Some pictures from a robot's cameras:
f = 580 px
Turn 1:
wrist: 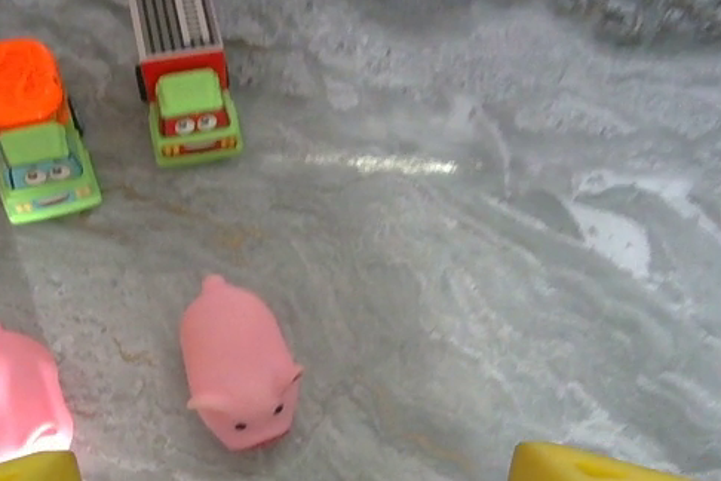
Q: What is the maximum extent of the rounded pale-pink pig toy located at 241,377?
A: 4.5 cm.
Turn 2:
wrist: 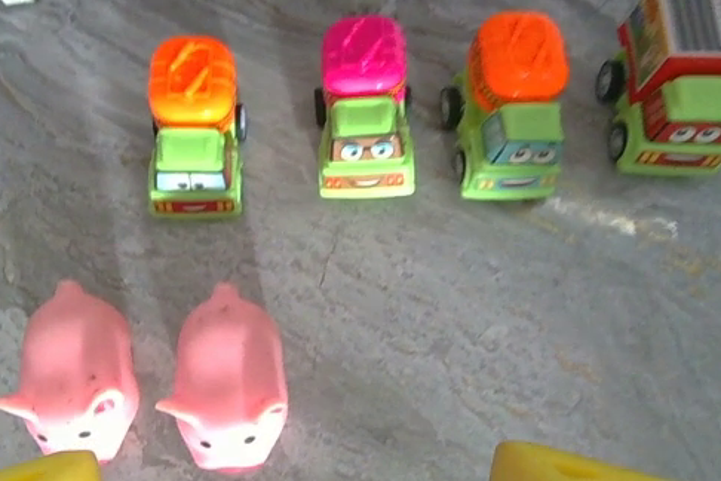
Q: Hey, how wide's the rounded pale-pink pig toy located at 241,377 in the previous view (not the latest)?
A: 3.0 cm.
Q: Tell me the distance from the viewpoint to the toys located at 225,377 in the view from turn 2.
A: 14.9 cm.
